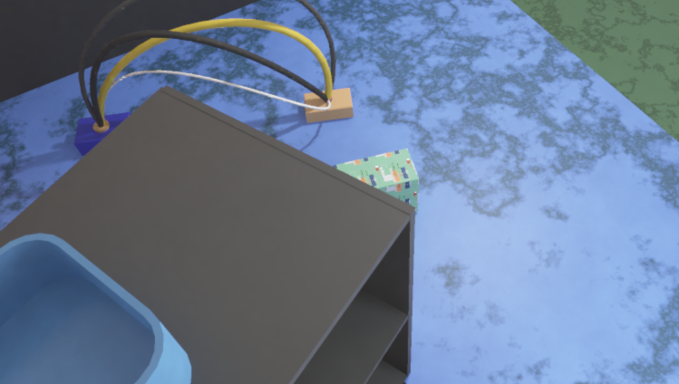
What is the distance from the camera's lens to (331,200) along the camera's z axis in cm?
50.7

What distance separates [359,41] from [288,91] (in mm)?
195

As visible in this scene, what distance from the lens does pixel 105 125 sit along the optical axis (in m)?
1.103

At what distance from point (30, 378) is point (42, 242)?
9.9 centimetres

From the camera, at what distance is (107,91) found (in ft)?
3.451

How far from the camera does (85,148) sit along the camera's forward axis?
3.621 ft

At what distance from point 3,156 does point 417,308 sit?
82.7 cm

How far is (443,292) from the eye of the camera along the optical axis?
897 millimetres

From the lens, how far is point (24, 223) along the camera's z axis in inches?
20.55

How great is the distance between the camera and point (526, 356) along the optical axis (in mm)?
829

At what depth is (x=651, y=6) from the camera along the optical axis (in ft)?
8.164

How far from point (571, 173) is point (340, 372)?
0.586 meters

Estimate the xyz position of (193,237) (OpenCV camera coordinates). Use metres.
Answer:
(-0.121, 0.038, 0.498)

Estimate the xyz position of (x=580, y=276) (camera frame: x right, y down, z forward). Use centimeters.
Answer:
(36.3, 12.8, 89.2)

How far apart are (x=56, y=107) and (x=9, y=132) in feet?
0.323

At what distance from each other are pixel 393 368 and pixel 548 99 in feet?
1.932

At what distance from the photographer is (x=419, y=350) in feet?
2.783

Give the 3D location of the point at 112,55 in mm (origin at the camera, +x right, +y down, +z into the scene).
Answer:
(-477, -287, 1272)
